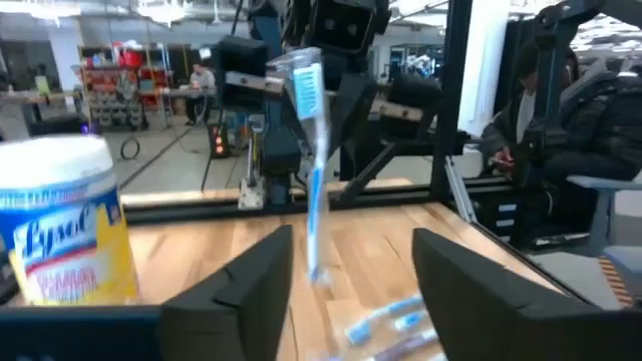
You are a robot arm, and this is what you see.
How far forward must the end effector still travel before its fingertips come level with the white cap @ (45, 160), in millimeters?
195 mm
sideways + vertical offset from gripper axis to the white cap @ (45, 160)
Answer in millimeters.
Left: 274 mm, down: 28 mm
